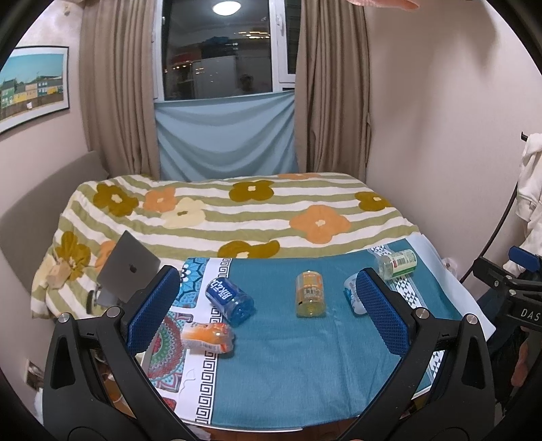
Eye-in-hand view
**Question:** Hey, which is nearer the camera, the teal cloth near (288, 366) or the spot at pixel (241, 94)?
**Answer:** The teal cloth near (288, 366), by the look of it.

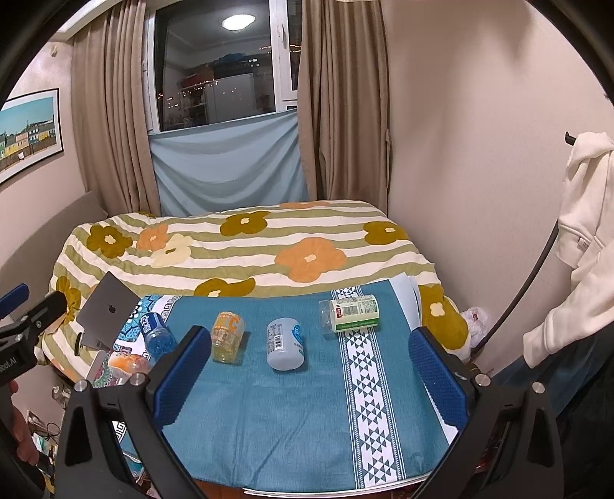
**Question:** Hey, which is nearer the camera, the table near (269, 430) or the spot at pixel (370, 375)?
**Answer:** The table near (269, 430), by the look of it.

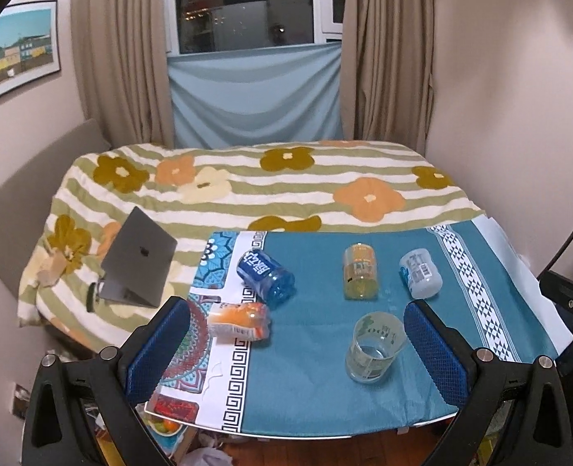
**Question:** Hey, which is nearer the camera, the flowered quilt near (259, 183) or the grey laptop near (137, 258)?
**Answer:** The grey laptop, by the look of it.

